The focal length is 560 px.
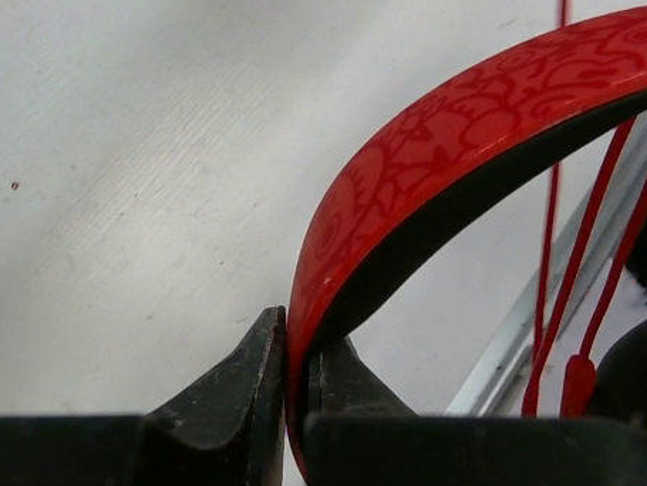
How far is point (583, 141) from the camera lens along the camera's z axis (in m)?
0.09

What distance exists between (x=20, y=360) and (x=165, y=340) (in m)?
0.08

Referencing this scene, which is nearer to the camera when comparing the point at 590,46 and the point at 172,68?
the point at 590,46

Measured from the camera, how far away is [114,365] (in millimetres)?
324

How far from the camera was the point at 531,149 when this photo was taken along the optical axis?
91 millimetres

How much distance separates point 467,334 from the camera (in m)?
0.41

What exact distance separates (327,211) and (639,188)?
0.44 m

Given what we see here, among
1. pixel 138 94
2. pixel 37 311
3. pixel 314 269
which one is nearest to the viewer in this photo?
pixel 314 269

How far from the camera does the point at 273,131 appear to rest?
1.221 feet

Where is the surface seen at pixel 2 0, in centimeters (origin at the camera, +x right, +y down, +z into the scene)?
(-18.5, -14.0, 32.4)

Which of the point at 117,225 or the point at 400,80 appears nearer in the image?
the point at 117,225

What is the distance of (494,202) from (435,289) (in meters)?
0.31

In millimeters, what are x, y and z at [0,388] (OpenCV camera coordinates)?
(-178, 81, 304)

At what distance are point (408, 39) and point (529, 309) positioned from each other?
0.22m

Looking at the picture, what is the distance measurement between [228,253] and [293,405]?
0.805 ft

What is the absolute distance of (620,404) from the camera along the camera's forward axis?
168 mm

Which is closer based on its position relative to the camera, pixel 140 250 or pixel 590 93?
pixel 590 93

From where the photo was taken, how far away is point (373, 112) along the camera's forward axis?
1.306 feet

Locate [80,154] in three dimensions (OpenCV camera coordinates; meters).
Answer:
(-0.143, -0.052, 0.330)

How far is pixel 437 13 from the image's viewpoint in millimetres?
425

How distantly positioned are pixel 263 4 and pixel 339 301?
32.5 cm

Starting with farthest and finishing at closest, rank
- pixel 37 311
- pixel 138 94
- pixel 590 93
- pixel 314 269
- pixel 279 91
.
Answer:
pixel 279 91 > pixel 138 94 > pixel 37 311 > pixel 314 269 > pixel 590 93

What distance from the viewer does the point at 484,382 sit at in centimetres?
40.6
